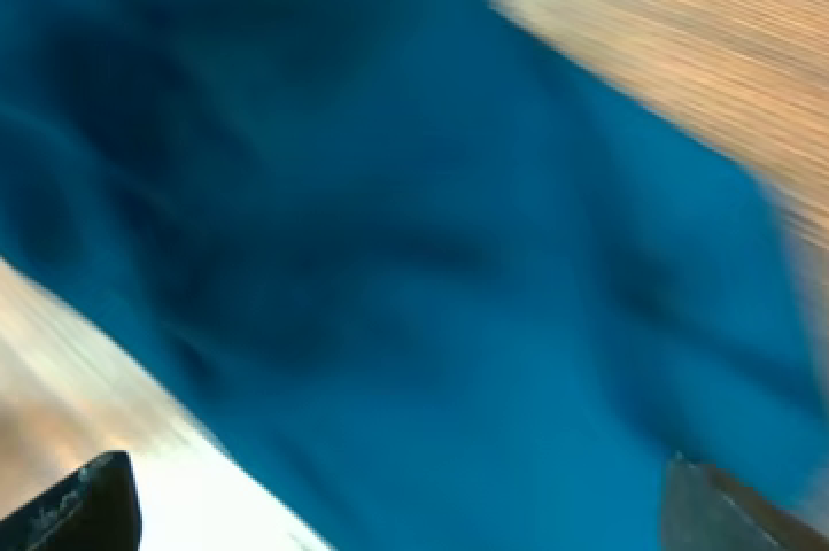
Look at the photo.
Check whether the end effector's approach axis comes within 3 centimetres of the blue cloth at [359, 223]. No
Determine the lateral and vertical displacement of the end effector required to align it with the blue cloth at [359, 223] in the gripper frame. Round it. It's 3 centimetres to the left and 6 centimetres down in the gripper's frame.
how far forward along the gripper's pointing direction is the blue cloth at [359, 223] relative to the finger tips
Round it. 22 centimetres from the fingertips.
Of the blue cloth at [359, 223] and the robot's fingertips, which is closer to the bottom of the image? The robot's fingertips are closer to the bottom edge than the blue cloth at [359, 223].
